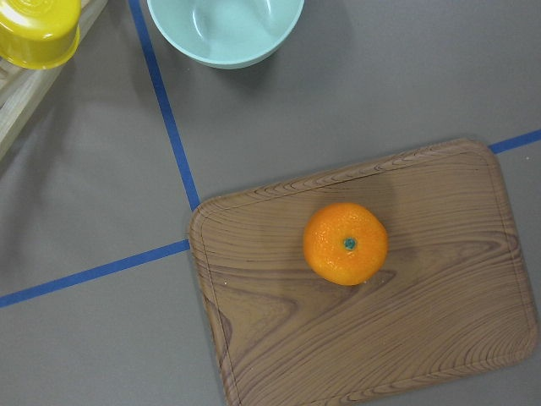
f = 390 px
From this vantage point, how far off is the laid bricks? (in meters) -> Not in view
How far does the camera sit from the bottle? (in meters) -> No bottle in this image
